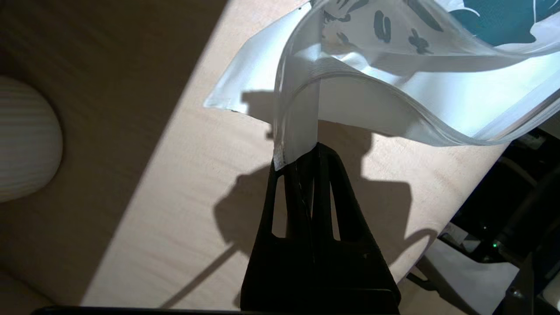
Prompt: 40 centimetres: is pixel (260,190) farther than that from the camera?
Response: No.

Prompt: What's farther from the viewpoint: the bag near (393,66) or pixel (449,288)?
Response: Pixel (449,288).

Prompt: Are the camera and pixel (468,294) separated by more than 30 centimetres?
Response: Yes.

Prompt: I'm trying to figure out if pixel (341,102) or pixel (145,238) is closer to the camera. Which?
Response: Pixel (341,102).

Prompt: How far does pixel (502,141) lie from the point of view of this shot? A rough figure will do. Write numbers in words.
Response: Sixteen centimetres.

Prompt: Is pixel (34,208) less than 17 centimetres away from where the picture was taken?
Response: No.

